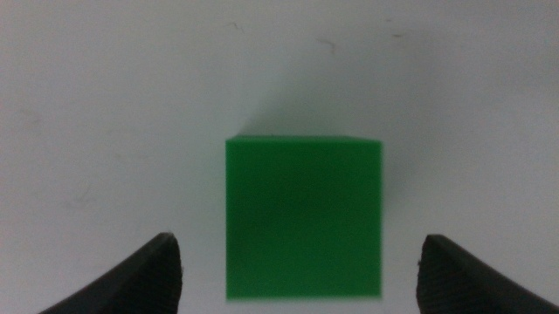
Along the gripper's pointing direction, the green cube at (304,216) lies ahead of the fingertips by 0.8 in.
